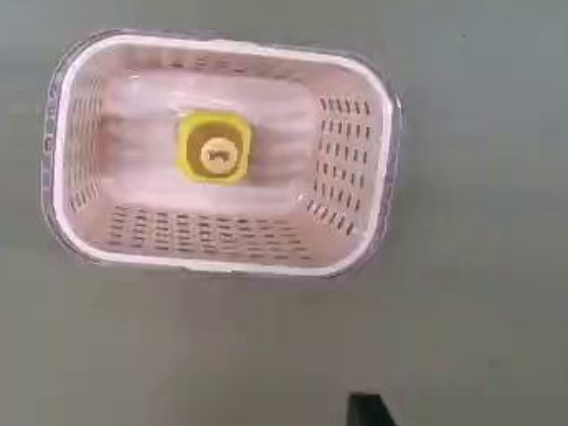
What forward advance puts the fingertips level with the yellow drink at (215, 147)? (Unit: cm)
34.6
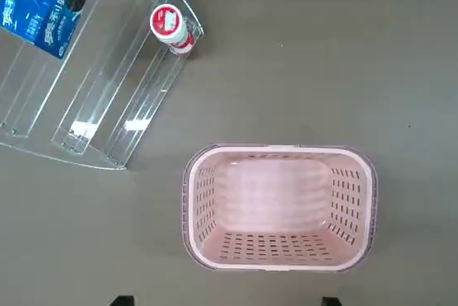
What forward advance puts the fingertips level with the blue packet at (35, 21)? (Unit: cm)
24.9
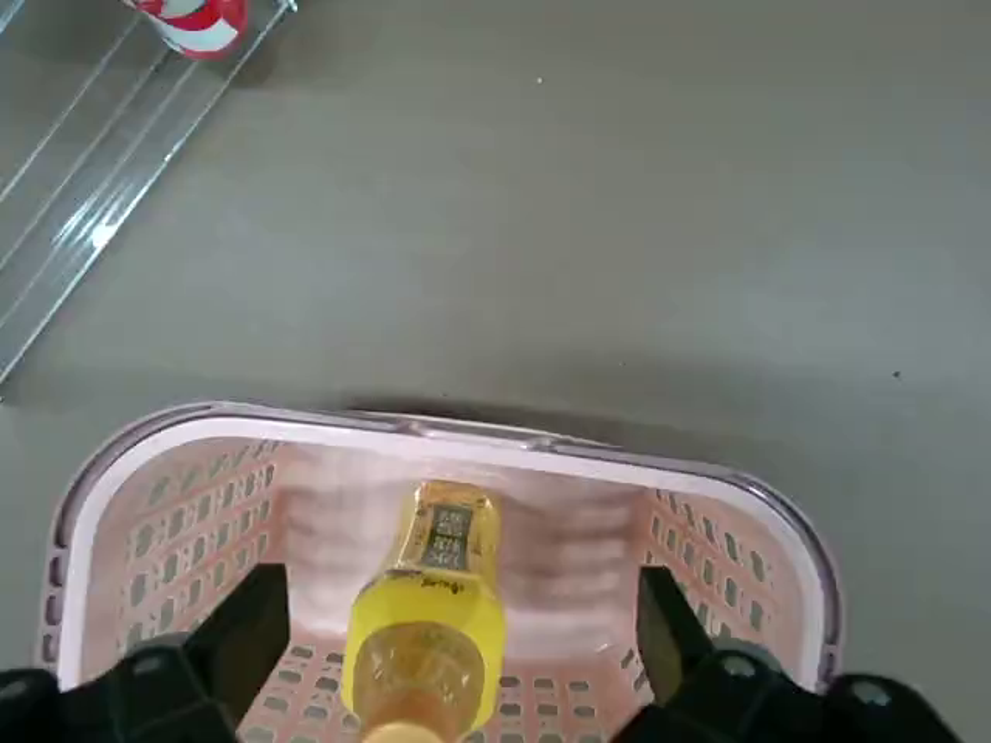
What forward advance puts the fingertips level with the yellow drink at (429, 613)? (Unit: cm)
5.9
